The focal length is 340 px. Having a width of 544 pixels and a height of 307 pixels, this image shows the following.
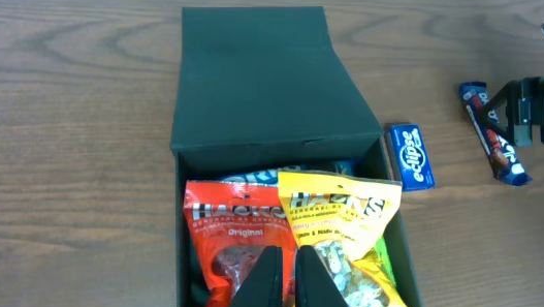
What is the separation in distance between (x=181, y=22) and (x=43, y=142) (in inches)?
8.67

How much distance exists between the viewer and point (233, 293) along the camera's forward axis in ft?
0.842

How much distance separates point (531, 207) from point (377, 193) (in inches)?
9.71

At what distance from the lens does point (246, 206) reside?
32.1 centimetres

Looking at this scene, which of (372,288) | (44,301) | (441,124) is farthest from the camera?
(441,124)

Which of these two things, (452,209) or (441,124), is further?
(441,124)

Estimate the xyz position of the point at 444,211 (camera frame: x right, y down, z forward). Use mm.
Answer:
(201, 68, 382)

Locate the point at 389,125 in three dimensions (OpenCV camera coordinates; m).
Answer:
(0.150, -0.035, 0.418)

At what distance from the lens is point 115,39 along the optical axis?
430 millimetres

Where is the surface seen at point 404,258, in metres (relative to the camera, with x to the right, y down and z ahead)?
(0.115, 0.091, 0.287)

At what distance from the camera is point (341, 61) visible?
42.7 cm

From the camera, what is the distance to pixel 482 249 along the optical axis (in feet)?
1.212

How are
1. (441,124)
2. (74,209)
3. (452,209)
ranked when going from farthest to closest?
(441,124) → (452,209) → (74,209)

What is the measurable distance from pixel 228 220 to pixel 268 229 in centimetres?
3.6

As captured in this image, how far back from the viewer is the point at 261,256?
8.6 cm

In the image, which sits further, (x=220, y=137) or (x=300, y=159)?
(x=300, y=159)

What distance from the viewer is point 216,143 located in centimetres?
30.4

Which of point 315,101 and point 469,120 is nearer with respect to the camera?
point 315,101

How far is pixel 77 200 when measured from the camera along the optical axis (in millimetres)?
355

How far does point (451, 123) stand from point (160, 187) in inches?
14.49

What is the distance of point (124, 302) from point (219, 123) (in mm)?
191

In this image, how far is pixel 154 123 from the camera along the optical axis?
15.47 inches

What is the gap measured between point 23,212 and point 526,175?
556 mm
